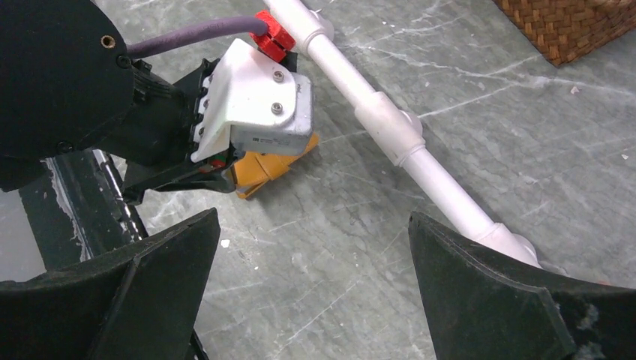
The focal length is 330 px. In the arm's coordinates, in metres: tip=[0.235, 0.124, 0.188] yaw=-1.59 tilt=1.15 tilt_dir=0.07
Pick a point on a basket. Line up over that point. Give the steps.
Basket: pixel (568, 26)
Spot straight below the gripper: (353, 245)
Gap right in the picture ≈ 0.201 m
Gap up in the picture ≈ 0.186 m
Picture right, in the arm's axes = (cos(yaw), sin(yaw)) = (cos(-1.59), sin(-1.59)) = (-0.019, -1.000)
Picture up, in the arm's axes = (-sin(yaw), cos(yaw)) = (1.000, -0.019)
Move = gap right * picture right + gap up * picture up = 0.201 * (-0.019, -1.000) + 0.186 * (1.000, -0.019) = (0.182, -0.205) m
Target = tip + move = (0.235, 0.124) + (0.182, -0.205) = (0.417, -0.081) m
Length of the move = sqrt(0.182^2 + (-0.205)^2) = 0.274 m
Lined up already (within 0.02 m)? 0.274 >= 0.02, so no
